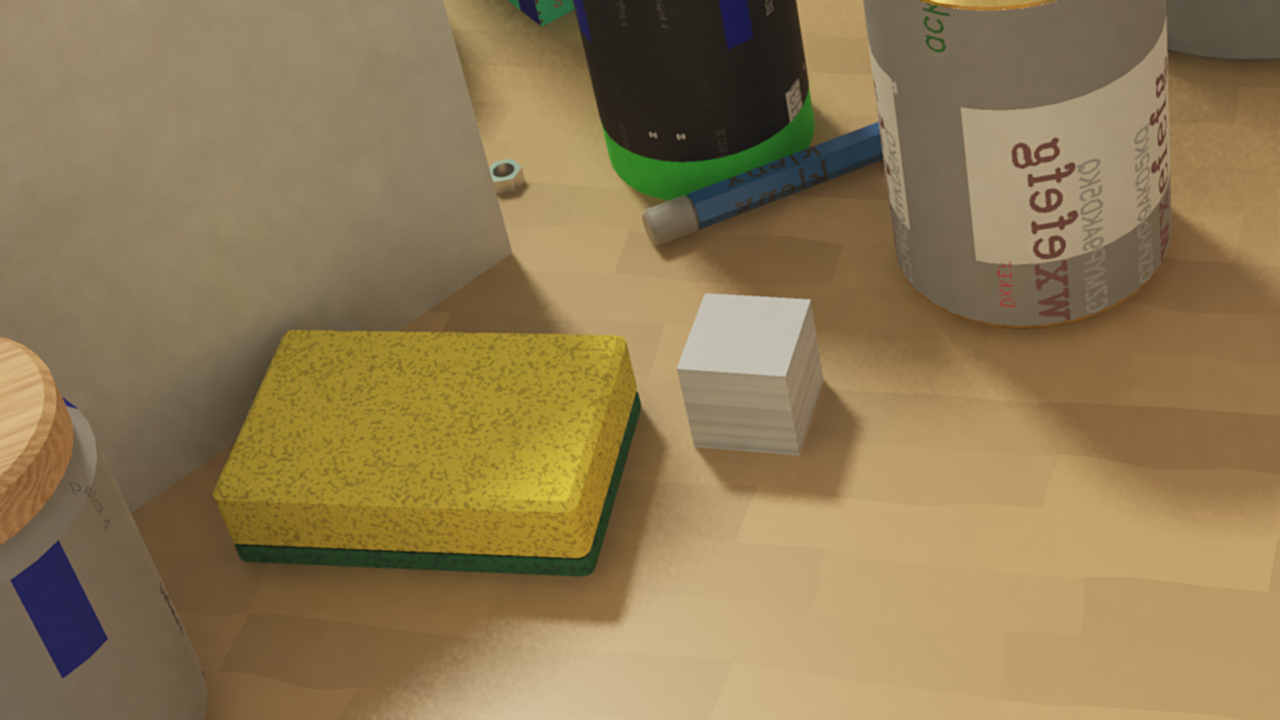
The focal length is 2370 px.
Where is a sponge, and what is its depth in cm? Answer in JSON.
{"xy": [433, 452], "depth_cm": 58.8}
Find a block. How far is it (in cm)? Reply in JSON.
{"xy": [751, 373], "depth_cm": 58.7}
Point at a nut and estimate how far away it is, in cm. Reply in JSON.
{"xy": [506, 176], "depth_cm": 70.8}
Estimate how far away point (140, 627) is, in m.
0.53
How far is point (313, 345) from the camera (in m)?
0.63
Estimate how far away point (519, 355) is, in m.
0.61
